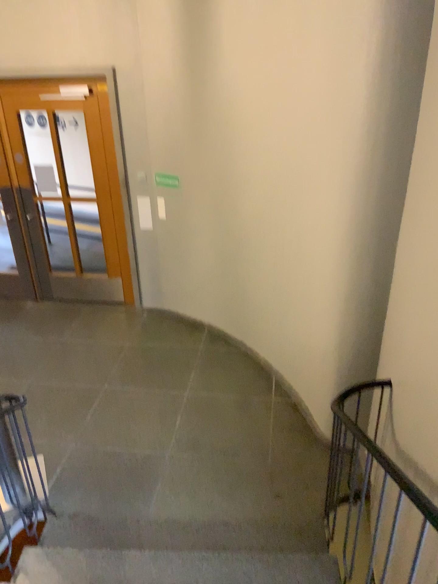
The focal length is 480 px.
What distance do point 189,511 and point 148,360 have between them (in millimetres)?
1739

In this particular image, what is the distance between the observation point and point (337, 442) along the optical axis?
2629mm

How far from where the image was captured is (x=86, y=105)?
462cm

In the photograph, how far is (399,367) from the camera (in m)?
2.55

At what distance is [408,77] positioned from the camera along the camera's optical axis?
2.38 meters

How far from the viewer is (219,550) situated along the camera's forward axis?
8.74ft

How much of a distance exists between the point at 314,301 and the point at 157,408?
62.7 inches

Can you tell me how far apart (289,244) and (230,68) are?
4.63 ft

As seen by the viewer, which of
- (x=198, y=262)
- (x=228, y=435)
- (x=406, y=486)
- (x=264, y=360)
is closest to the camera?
(x=406, y=486)

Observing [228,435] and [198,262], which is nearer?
[228,435]

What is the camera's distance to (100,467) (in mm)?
3410

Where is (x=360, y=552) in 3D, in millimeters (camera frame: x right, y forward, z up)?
(693, 2359, -1297)

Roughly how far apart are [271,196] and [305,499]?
6.99 feet

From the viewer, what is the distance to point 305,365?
367 centimetres

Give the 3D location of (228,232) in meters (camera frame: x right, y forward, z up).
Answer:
(0.09, 4.30, 0.47)

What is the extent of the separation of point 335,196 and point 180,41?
6.80 feet

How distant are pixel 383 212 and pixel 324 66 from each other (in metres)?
0.90

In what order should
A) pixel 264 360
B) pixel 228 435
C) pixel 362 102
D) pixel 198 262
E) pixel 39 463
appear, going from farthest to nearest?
pixel 198 262 > pixel 264 360 > pixel 228 435 > pixel 39 463 > pixel 362 102

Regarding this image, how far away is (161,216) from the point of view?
4.81 meters

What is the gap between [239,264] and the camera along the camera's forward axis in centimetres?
432

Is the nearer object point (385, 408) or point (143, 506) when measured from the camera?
point (385, 408)

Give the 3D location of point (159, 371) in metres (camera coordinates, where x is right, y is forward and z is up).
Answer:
(-0.53, 4.41, -0.78)

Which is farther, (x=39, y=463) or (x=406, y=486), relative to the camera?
(x=39, y=463)
